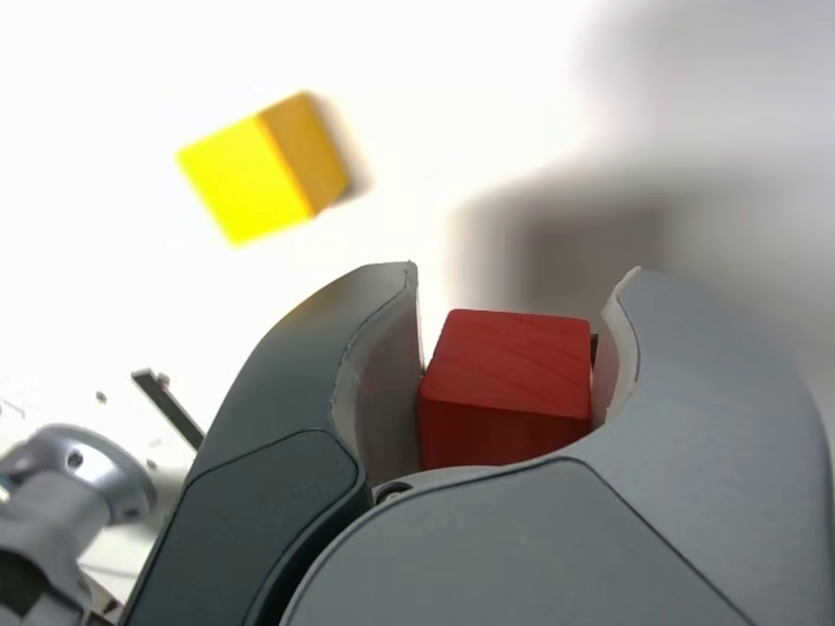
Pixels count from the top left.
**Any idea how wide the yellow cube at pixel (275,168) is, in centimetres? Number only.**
3.7

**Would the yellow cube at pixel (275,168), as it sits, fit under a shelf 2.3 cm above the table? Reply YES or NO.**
NO

